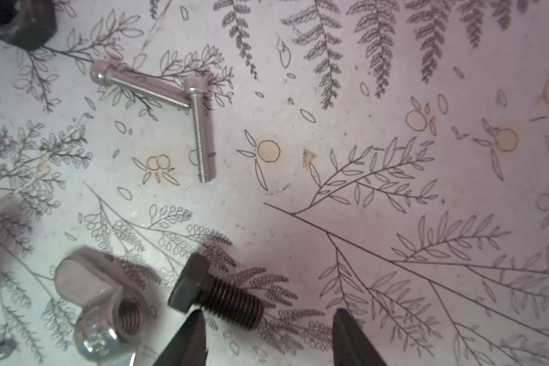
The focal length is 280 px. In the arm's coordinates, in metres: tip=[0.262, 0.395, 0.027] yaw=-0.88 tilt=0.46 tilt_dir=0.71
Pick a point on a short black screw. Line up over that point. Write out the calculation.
Short black screw: pixel (217, 294)
Spot straight below the gripper: (271, 308)
Error right in the picture ~ -0.019 m
Error up in the picture ~ 0.010 m
Picture right, in the arm's axes = (cos(yaw), sin(yaw)) = (cos(-0.88), sin(-0.88)) = (0.637, -0.771)
Picture up, in the arm's axes = (-sin(yaw), cos(yaw)) = (0.771, 0.637)
Move = error right * picture right + error up * picture up = -0.019 * (0.637, -0.771) + 0.010 * (0.771, 0.637) = (-0.004, 0.021) m
New position = tip + move = (0.262, 0.395) + (-0.004, 0.021) = (0.258, 0.416) m
Length of the move = sqrt((-0.004)**2 + 0.021**2) = 0.021 m
Lined up before moving (within 0.02 m)? 0.021 >= 0.02, so no
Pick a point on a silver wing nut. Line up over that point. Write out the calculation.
Silver wing nut: pixel (106, 314)
Spot straight below the gripper: (271, 308)
Error right in the picture ~ -0.056 m
Error up in the picture ~ 0.005 m, after correcting for the viewing angle (in raw pixels, the point is below the landing spot)
Picture right, in the arm's axes = (cos(yaw), sin(yaw)) = (cos(-0.88), sin(-0.88)) = (0.637, -0.771)
Picture up, in the arm's axes = (-sin(yaw), cos(yaw)) = (0.771, 0.637)
Move = error right * picture right + error up * picture up = -0.056 * (0.637, -0.771) + 0.005 * (0.771, 0.637) = (-0.032, 0.046) m
New position = tip + move = (0.262, 0.395) + (-0.032, 0.046) = (0.230, 0.441) m
Length of the move = sqrt((-0.032)**2 + 0.046**2) = 0.056 m
Lined up before moving (within 0.02 m)? 0.056 >= 0.02, so no
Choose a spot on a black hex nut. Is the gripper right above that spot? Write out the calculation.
Black hex nut: pixel (12, 9)
Spot straight below the gripper: (271, 308)
Error right in the picture ~ -0.097 m
Error up in the picture ~ 0.106 m
Picture right, in the arm's axes = (cos(yaw), sin(yaw)) = (cos(-0.88), sin(-0.88)) = (0.637, -0.771)
Picture up, in the arm's axes = (-sin(yaw), cos(yaw)) = (0.771, 0.637)
Move = error right * picture right + error up * picture up = -0.097 * (0.637, -0.771) + 0.106 * (0.771, 0.637) = (0.020, 0.142) m
New position = tip + move = (0.262, 0.395) + (0.020, 0.142) = (0.282, 0.537) m
Length of the move = sqrt(0.020**2 + 0.142**2) = 0.143 m
Lined up (within 0.02 m)? 0.143 >= 0.02, so no
